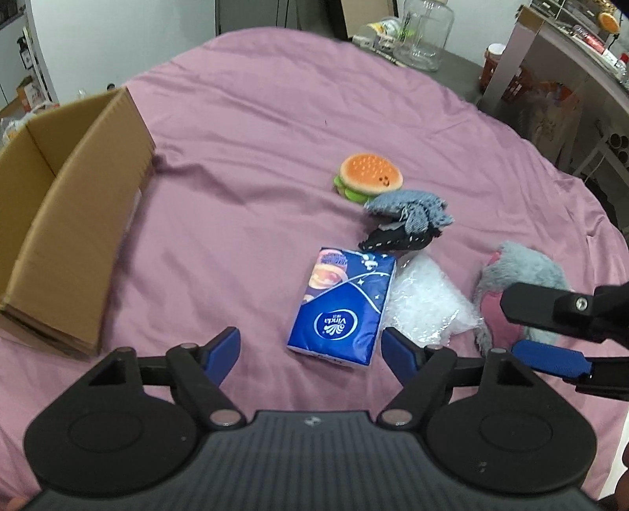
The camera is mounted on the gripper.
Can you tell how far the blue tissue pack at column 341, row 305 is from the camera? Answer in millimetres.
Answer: 169
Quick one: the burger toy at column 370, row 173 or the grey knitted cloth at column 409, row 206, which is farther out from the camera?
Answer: burger toy
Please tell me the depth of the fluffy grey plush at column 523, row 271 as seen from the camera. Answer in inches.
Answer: 6.5
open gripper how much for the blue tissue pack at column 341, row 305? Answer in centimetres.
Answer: 4.8
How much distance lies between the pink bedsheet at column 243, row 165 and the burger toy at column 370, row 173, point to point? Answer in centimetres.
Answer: 11.3
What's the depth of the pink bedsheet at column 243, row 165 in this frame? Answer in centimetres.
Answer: 25.2
